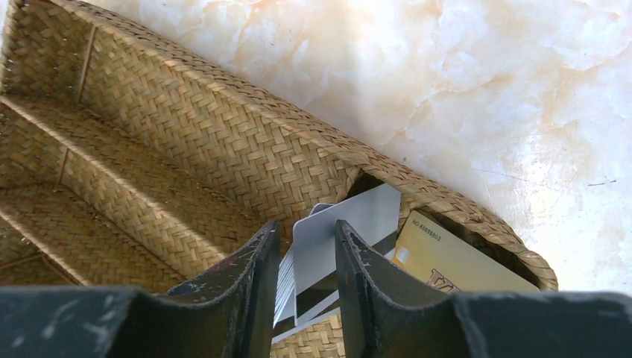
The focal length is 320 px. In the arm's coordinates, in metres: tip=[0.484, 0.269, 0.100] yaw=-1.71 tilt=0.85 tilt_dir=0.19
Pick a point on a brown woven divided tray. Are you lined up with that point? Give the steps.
Brown woven divided tray: pixel (186, 134)
Where the gripper would land if lowered straight down: (307, 225)
Error right in the image ≈ -0.127 m
Error up in the image ≈ 0.048 m
Image right, in the arm's axes = (cos(yaw), sin(yaw)) = (cos(-1.71), sin(-1.71)) = (-0.139, -0.990)
Image up, in the arm's axes = (-sin(yaw), cos(yaw)) = (0.990, -0.139)
Move = error right × image right + error up × image up = -0.127 × (-0.139, -0.990) + 0.048 × (0.990, -0.139) = (0.065, 0.119) m
New position = tip + move = (0.484, 0.269) + (0.065, 0.119) = (0.549, 0.388) m
Length of the move = √(0.065² + 0.119²) = 0.136 m
Lined up (within 0.02 m)? 0.136 ≥ 0.02, so no
